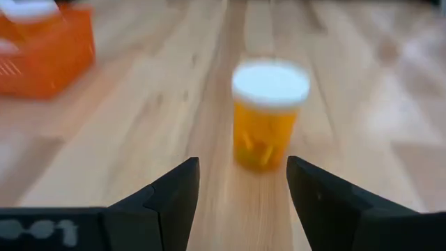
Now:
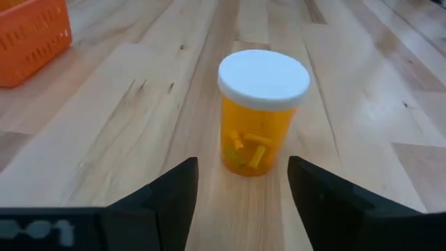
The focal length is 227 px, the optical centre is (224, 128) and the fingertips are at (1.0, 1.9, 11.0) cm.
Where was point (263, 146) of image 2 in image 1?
[270, 145]
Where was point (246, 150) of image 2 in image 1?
[256, 150]
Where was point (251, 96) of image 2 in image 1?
[260, 100]
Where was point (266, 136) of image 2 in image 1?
[273, 136]
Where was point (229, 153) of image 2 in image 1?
[241, 152]
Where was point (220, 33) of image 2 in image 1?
[229, 45]
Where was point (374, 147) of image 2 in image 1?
[374, 147]
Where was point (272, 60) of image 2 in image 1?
[277, 67]
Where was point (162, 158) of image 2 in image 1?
[181, 158]
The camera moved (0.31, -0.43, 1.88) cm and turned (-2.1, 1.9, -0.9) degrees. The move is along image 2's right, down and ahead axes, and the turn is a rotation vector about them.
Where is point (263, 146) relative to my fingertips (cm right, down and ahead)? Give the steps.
In image 1: (270, 145)
Lens distortion: small
With the camera's turn undone = (270, 145) rotated by (2.1, -1.9, 0.9) degrees = (262, 137)
Parallax in y = 137 − 146 = -9 px, too small to triangulate
Estimated depth ≈ 12.1 cm
Right of the camera = (x − centre x) × depth ÷ focal length = (263 − 224) × 12.1 ÷ 227 = 2.1 cm
Down from the camera = (y − centre y) × depth ÷ focal length = (146 − 128) × 12.1 ÷ 227 = 1.0 cm
Offset = (right, down, depth) − fingertips = (2.1, 1.0, 12.1) − (1.0, 1.9, 11.0) = (1.1, -0.9, 1.1) cm
Between the fingers? maybe
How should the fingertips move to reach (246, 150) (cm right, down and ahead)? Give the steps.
In image 1: (256, 150)
Lens distortion: small
With the camera's turn undone = (256, 150) rotated by (2.1, -1.9, 0.9) degrees = (248, 142)
Parallax in y = 142 − 150 = -8 px, too small to triangulate
Estimated depth ≈ 12.7 cm
Right of the camera = (x − centre x) × depth ÷ focal length = (246 − 224) × 12.7 ÷ 227 = 1.2 cm
Down from the camera = (y − centre y) × depth ÷ focal length = (150 − 128) × 12.7 ÷ 227 = 1.2 cm
Offset = (right, down, depth) − fingertips = (1.2, 1.2, 12.7) − (1.0, 1.9, 11.0) = (0.2, -0.7, 1.7) cm
Between the fingers? no
